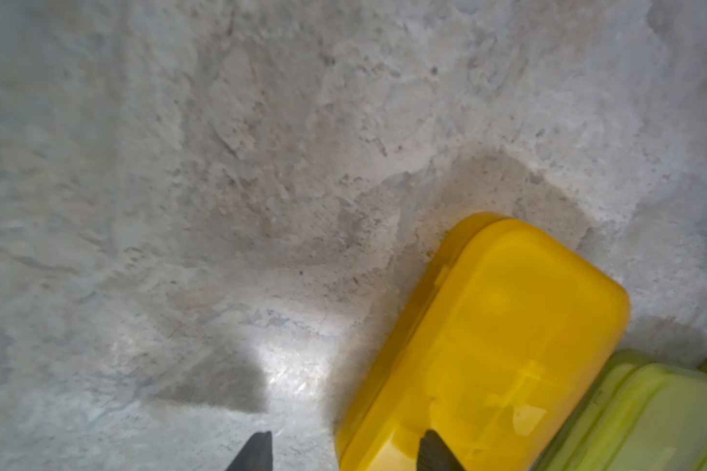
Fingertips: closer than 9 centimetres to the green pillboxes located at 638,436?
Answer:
No
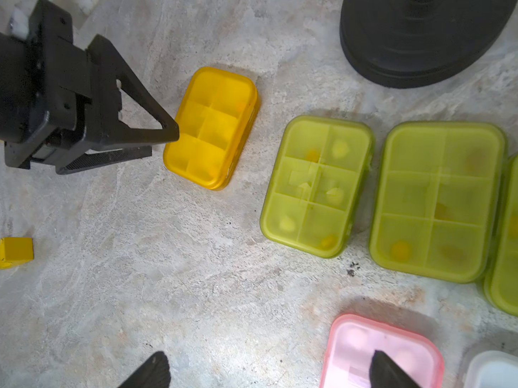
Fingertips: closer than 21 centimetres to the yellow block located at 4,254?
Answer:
No
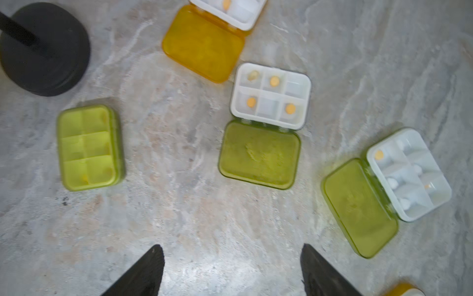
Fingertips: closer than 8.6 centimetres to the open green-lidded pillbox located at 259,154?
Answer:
No
